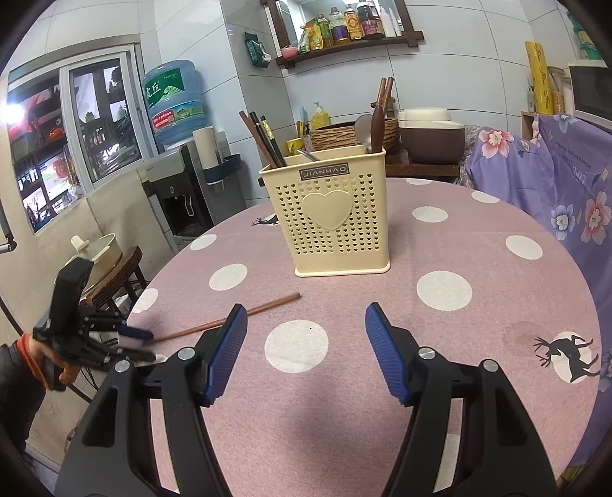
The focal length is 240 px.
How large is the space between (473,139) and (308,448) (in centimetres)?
95.0

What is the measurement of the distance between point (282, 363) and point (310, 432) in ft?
0.26

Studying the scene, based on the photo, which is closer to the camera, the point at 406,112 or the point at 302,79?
the point at 406,112

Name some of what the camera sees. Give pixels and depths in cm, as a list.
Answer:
- holder (337, 214): 26.4 cm
- loose chopstick (271, 305): 29.2 cm

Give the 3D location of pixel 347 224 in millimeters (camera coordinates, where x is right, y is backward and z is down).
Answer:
(47, -271, -26)

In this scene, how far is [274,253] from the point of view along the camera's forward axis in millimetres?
402

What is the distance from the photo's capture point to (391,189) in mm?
535

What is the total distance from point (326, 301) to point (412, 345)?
19.9 centimetres

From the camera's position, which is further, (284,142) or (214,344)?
(284,142)

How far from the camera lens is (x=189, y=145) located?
0.79 m

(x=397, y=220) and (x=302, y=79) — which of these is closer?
(x=397, y=220)

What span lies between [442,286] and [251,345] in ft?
0.77

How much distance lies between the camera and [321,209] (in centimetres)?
26.4

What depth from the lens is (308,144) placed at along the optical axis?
1.11m

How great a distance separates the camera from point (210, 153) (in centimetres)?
80.6

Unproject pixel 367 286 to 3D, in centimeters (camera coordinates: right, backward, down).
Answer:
(7.6, -28.4, 4.9)

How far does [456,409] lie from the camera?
127 millimetres

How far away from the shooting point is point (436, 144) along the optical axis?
0.60 meters
